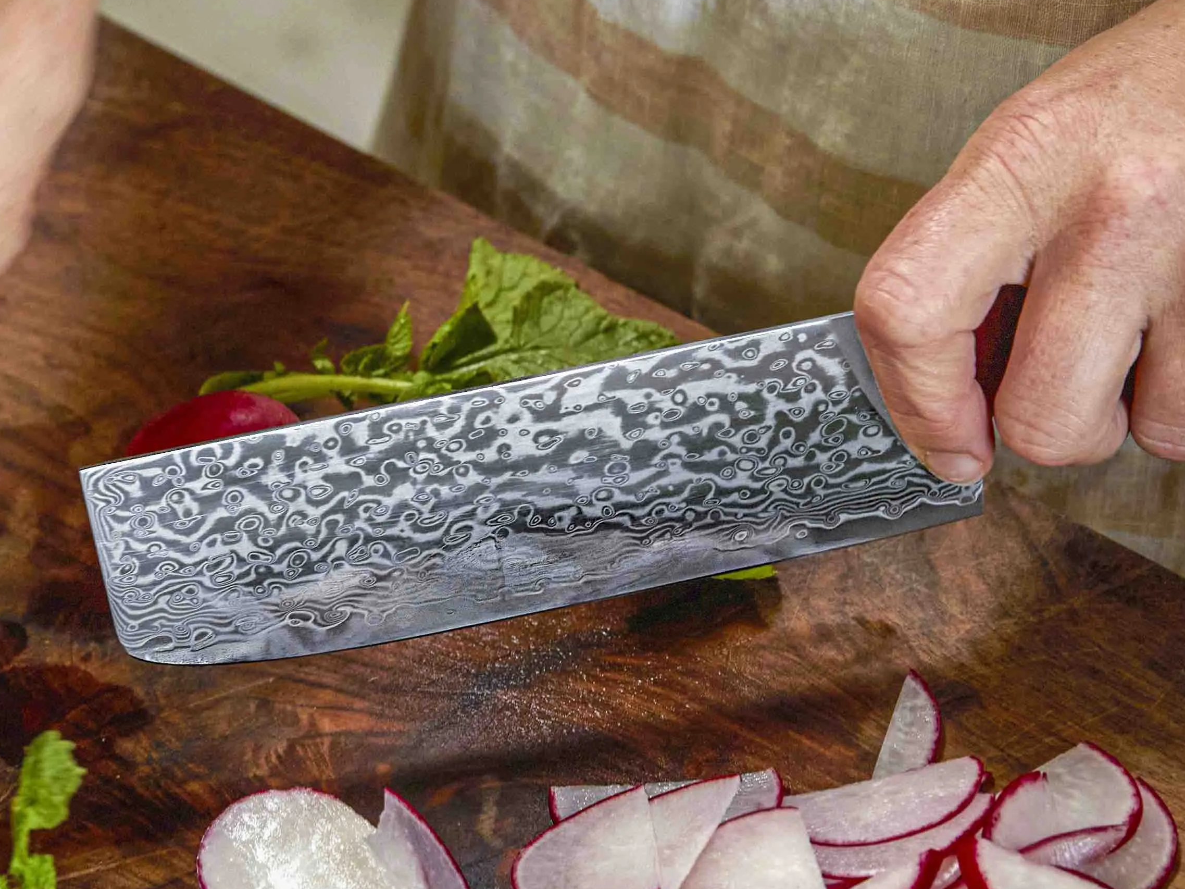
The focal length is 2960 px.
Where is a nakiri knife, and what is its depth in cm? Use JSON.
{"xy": [509, 496], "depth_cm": 57.2}
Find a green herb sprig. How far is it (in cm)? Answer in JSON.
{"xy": [26, 888], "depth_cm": 49.9}
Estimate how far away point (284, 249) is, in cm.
67.8
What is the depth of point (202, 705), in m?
0.58
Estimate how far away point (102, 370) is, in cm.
65.6
